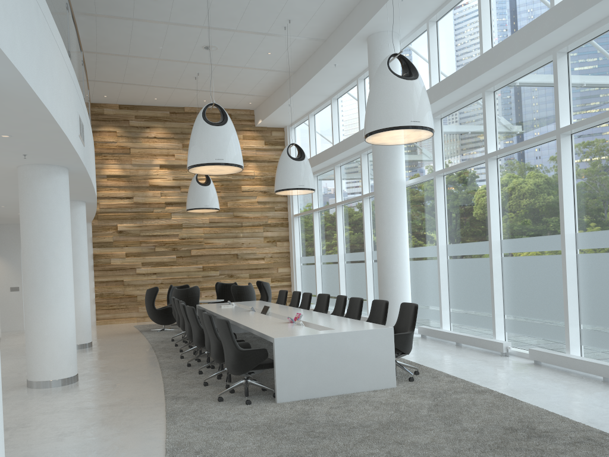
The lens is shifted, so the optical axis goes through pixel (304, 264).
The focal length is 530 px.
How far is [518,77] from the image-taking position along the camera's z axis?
793 centimetres

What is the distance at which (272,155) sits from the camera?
17.5 meters

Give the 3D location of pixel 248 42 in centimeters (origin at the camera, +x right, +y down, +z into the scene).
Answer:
(-128, -512, 1213)

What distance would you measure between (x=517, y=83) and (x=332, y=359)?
5195 mm

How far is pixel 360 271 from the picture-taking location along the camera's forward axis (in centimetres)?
1373

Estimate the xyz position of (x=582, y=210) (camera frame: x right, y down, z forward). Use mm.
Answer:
(3646, -717, 6917)

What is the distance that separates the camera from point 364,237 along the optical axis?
515 inches

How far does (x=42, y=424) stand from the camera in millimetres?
5511

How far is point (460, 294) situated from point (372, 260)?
3620mm

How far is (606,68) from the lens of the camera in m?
6.44

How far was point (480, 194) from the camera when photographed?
9.03 m

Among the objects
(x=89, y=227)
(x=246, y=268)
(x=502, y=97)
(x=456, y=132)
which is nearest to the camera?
(x=502, y=97)

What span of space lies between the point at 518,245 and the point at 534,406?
348 cm

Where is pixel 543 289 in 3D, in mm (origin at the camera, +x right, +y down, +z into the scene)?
(3480, 356, 7686)

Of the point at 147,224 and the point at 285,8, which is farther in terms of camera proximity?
the point at 147,224

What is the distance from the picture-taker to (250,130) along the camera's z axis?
1733 centimetres

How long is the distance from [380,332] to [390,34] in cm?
698

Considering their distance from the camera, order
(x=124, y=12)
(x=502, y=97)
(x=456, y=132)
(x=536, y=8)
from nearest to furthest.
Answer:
(x=536, y=8), (x=502, y=97), (x=456, y=132), (x=124, y=12)

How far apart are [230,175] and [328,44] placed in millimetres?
6214

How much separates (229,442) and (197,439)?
34 cm

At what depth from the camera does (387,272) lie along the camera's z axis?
34.9 ft

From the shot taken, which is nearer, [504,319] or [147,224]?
[504,319]

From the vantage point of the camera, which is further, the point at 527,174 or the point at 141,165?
the point at 141,165
